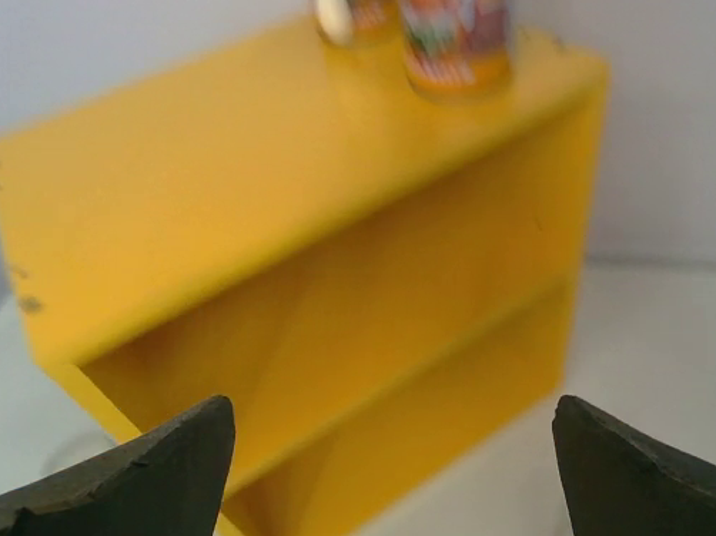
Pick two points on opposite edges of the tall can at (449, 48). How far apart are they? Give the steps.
Physical span ≈ 5.9 cm
Opposite edges: (405, 48), (509, 48)
Span in pixels = 509 - 405 = 104 px
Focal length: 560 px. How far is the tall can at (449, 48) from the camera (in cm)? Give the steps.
Distance = focal length * physical span / span in pixels = 560 * 5.9 / 104 = 31.8 cm
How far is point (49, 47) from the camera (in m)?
0.66
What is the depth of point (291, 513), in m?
0.54
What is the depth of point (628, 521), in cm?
10.1
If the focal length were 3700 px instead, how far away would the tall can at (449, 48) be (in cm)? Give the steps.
Distance = focal length * physical span / span in pixels = 3700 * 5.9 / 104 = 209.9 cm
